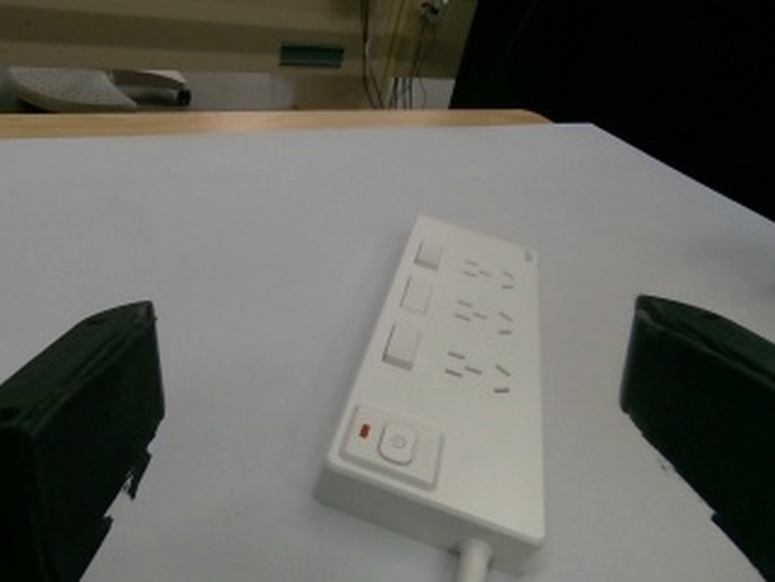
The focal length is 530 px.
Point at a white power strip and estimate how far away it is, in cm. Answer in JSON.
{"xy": [434, 457], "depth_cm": 20.6}
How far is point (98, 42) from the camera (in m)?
1.318
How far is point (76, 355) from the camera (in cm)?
7.3
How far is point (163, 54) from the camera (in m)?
1.401
